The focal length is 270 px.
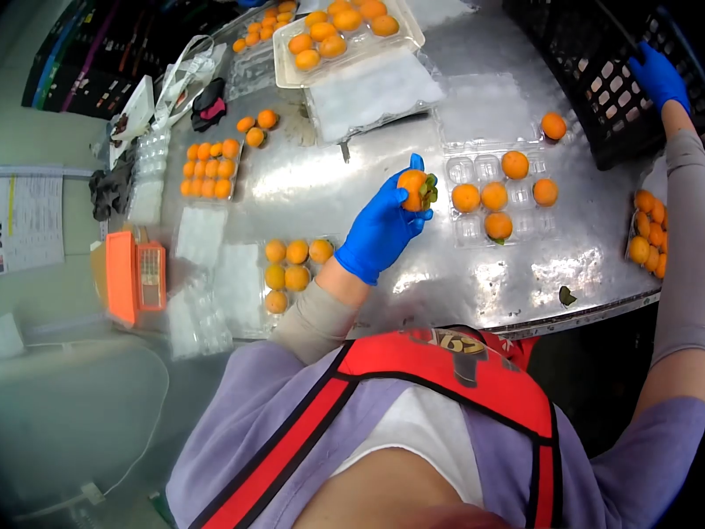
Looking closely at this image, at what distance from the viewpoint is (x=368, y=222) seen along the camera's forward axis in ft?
1.03

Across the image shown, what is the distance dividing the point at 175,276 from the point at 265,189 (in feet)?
1.31

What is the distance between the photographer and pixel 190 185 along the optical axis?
2.031 feet

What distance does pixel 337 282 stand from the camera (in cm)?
34.2

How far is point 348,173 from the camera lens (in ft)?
1.72

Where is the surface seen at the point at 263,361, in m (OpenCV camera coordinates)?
(-0.098, 0.110, 0.282)

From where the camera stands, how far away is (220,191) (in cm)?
58.4

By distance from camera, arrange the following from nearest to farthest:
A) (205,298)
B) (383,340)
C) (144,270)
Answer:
1. (383,340)
2. (205,298)
3. (144,270)

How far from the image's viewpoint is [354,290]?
340 mm

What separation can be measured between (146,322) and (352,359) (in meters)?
0.98

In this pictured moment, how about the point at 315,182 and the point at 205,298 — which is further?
the point at 205,298

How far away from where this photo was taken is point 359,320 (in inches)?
21.46

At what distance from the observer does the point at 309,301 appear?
0.35m

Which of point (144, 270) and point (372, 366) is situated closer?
point (372, 366)

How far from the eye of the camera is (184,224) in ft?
2.14

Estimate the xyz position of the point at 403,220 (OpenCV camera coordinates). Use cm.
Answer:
(6.8, -5.8, 35.8)

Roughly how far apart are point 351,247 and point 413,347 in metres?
0.14

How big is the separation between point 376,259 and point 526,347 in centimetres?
36.5

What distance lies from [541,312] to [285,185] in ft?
1.93

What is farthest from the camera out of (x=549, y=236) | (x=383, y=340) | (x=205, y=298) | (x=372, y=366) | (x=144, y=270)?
(x=144, y=270)

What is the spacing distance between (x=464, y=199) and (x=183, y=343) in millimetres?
790

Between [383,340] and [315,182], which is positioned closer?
[383,340]

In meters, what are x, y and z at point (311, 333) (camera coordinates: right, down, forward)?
(-0.054, 0.090, 0.347)
